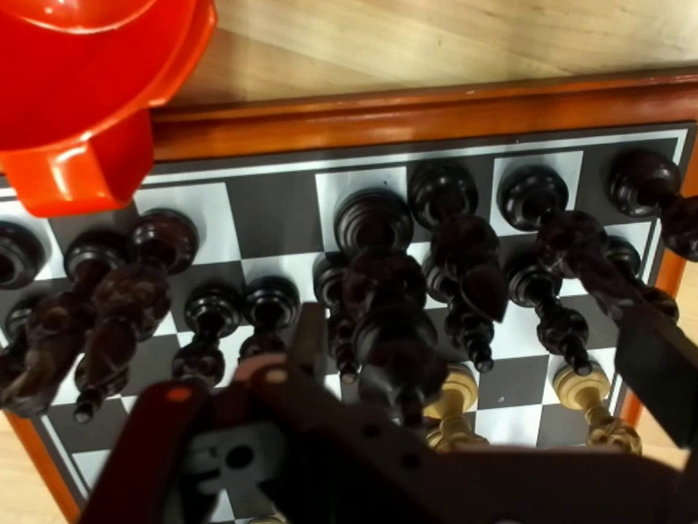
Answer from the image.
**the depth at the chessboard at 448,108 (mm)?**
223 millimeters

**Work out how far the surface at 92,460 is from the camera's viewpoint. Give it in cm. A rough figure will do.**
32 centimeters

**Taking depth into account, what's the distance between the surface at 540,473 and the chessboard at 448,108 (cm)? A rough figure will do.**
17 centimeters

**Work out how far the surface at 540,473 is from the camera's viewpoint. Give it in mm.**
87 millimeters

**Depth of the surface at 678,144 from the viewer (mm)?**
230 millimeters

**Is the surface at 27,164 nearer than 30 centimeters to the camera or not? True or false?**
true

